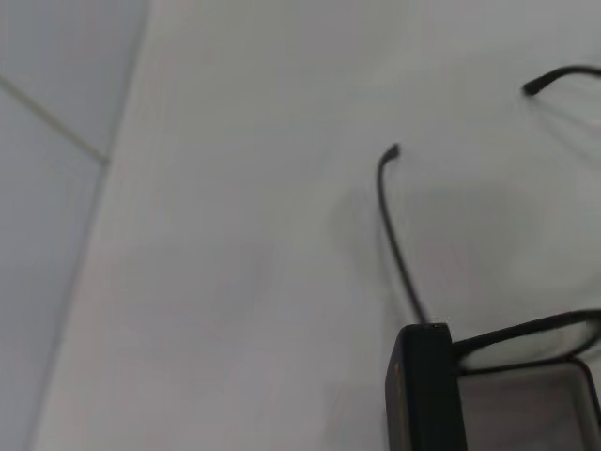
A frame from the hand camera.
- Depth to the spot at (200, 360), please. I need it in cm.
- 33.2 centimetres
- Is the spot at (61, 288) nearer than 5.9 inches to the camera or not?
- No
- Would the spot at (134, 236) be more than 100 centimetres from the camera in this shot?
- No
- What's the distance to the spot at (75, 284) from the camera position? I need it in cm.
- 37.4 centimetres
